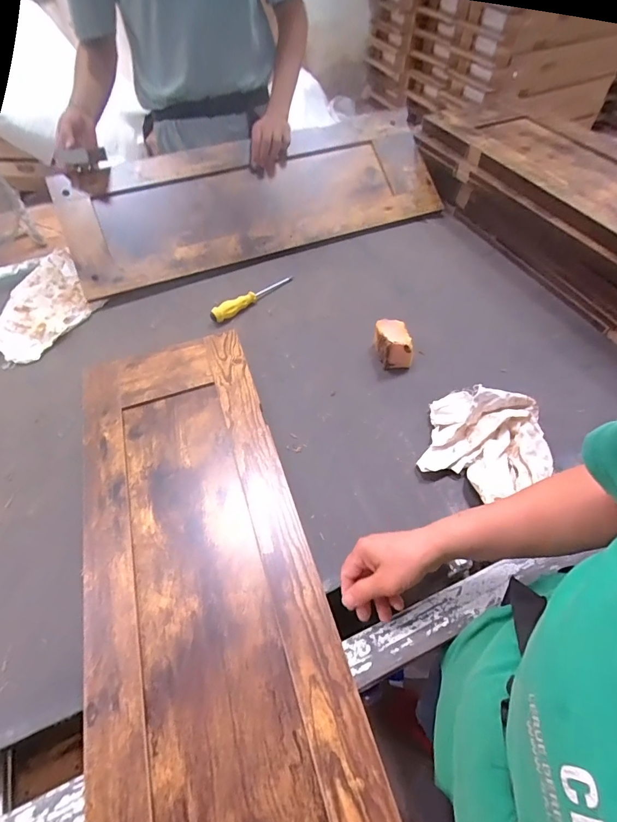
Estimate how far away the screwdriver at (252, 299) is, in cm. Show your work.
Edge pixels: (211, 318), (292, 277)
Physical span across the line of sight ≈ 17.8 cm
Apparent span = √((292 - 211)² + (318 - 277)²) = 91 px
Focal length ≈ 400 px
Depth = focal length × physical span / apparent span = 400 × 17.8 / 91 = 78.2 cm
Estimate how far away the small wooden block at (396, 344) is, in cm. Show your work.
Edge pixels: (393, 319), (393, 369)
Physical span across the line of sight ≈ 8.3 cm
Apparent span = 369 - 319 = 50 px
Depth = focal length × physical span / apparent span = 400 × 8.3 / 50 = 66.4 cm
